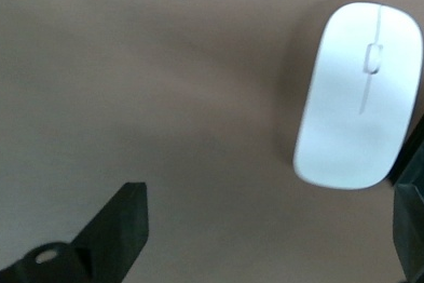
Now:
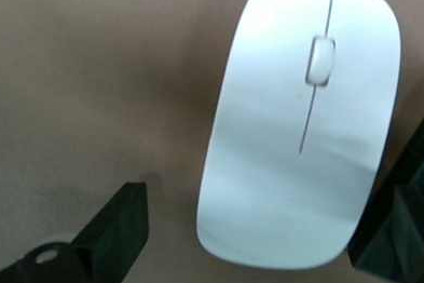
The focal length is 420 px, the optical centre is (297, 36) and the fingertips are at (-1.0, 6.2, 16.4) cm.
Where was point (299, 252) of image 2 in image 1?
[357, 178]
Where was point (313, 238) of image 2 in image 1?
[366, 169]
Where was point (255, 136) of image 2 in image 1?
[333, 104]
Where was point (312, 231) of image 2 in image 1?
[365, 165]
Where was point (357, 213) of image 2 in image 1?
[395, 152]
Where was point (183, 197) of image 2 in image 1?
[284, 140]
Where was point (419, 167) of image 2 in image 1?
out of view
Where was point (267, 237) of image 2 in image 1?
[338, 166]
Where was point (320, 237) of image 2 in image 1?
[370, 168]
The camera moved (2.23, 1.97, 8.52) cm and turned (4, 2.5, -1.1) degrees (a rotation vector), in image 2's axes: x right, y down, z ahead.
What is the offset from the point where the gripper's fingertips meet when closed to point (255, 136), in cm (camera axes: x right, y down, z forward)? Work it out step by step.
In image 1: (333, 104)
Lens distortion: small
Without the rotation = (333, 104) rotated by (-4, -2.5, 1.1) degrees = (313, 135)
Disparity in x = 313 - 255 = 58 px
Pixels from centre = 313 - 297 = 16 px
Depth = (focal length · move right - pixels from centre · move ahead) / disparity = (420 · 2.23 - 16 · 8.52) / 58 = (936.6 - 136.32) / 58 = 800.28 / 58 = 13.8 cm
Right of the camera = (x - centre x) · depth / focal length = (255 - 297) · 13.8 / 420 = -1.4 cm
Down from the camera = (y - centre y) · depth / focal length = (136 - 36) · 13.8 / 420 = 3.3 cm
Offset = (right, down, depth) - fingertips = (-1.4, 3.3, 13.8) - (-1.0, 6.2, 16.4) = (-0.4, -2.9, -2.6) cm
If I closed now, would that point be between the fingertips? no
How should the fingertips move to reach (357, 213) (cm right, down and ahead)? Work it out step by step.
In image 1: (395, 152)
Lens distortion: small
Without the rotation = (395, 152) rotated by (-4, -2.5, 1.1) degrees = (375, 185)
Disparity in y = 185 - 213 = -28 px
Pixels from centre = 185 - 36 = 149 px
Depth = (focal length · move down - pixels from centre · move ahead) / disparity = (420 · 1.97 - 149 · 8.52) / (-28) = (827.4 - 1269.48) / (-28) = -442.08 / (-28) = 15.8 cm
Right of the camera = (x - centre x) · depth / focal length = (357 - 297) · 15.8 / 420 = 2.3 cm
Down from the camera = (y - centre y) · depth / focal length = (213 - 36) · 15.8 / 420 = 6.7 cm
Offset = (right, down, depth) - fingertips = (2.3, 6.7, 15.8) - (-1.0, 6.2, 16.4) = (3.3, 0.5, -0.6) cm
If I closed now, would that point be between the fingertips? maybe
